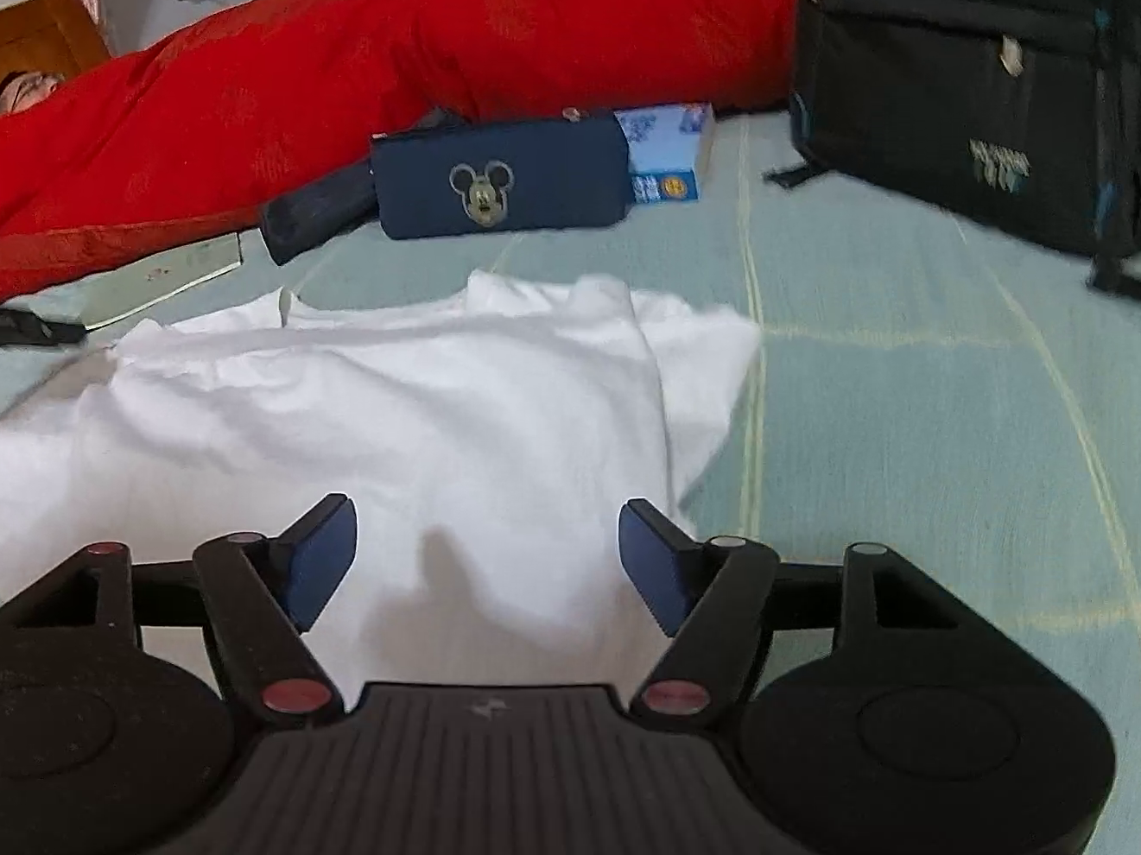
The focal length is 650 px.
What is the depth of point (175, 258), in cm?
62.4
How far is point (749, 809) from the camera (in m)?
0.040
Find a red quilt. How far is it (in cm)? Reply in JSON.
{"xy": [167, 148], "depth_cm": 65.9}
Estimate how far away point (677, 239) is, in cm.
38.5
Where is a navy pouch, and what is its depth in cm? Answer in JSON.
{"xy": [541, 171], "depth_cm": 42.8}
